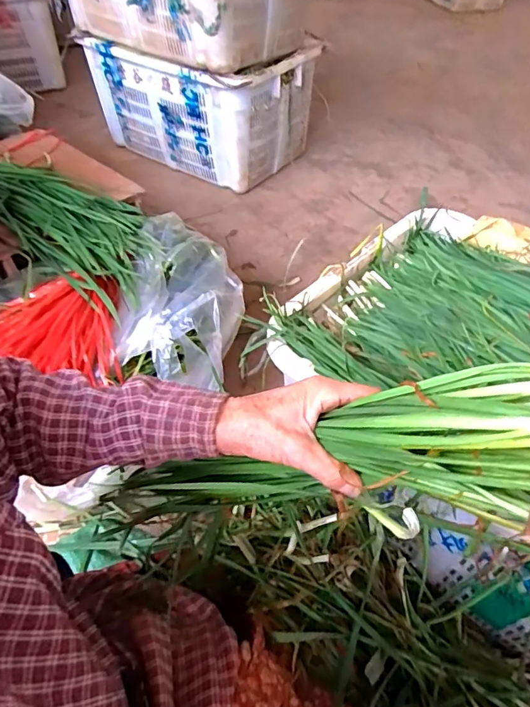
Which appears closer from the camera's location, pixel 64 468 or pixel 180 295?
pixel 64 468

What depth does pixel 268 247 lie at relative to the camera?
4.572 ft

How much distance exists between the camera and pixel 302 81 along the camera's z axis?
4.622 feet

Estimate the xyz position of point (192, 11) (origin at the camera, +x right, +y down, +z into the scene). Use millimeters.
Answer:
(-167, -806, 1104)

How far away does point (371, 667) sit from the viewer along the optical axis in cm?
52.4

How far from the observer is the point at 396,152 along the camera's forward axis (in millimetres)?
1767

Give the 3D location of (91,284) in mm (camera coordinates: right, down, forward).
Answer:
(-300, -123, 846)

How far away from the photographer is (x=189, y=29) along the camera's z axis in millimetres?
1147

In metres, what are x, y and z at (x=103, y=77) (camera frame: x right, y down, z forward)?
(-0.487, -0.845, 1.458)

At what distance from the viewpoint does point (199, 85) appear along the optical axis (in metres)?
1.275

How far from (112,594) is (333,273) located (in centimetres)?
49.9

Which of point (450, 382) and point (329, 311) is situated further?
point (329, 311)

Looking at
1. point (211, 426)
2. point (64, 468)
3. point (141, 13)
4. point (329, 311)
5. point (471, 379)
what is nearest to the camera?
point (471, 379)

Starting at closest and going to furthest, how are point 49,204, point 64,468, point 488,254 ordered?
point 64,468 → point 488,254 → point 49,204

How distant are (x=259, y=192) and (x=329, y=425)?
1325mm

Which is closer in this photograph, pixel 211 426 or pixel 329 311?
pixel 211 426

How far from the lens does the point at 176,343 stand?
32.20 inches

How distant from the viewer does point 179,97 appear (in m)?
1.335

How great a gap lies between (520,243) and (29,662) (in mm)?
838

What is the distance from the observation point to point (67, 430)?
378 mm

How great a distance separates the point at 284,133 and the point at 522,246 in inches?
37.87

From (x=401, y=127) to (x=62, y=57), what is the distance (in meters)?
1.289

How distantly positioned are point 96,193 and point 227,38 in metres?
0.524
